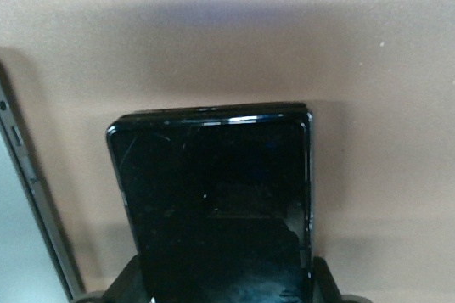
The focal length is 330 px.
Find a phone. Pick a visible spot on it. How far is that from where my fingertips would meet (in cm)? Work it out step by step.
Where the fingertips would meet: pixel (232, 270), depth ≈ 16.4 cm
Phone: pixel (215, 179), depth ≈ 11.9 cm
Forward = object depth - fingertip depth = 11.9 - 16.4 = -4.5 cm
Right of the fingertips ≈ -0.3 cm
Down from the fingertips ≈ -4.9 cm
Total distance = √(forward² + right² + down²) = √((-4.5)² + (-0.3)² + (-4.9)²) = 6.7 cm
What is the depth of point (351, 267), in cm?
14.4
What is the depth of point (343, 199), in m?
0.131
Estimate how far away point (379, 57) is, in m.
0.109
